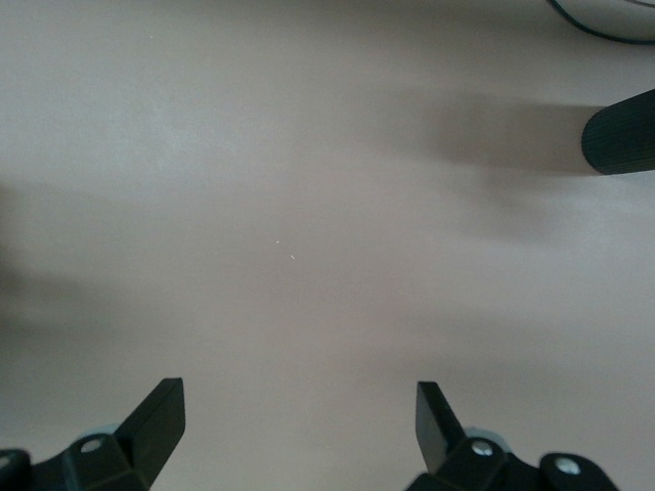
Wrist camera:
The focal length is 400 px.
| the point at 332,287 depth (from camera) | 572 mm. |
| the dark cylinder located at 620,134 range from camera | 456 mm. |
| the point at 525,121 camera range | 549 mm. |
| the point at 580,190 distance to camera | 558 mm. |
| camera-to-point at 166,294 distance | 573 mm. |
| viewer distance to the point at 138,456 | 116 mm. |
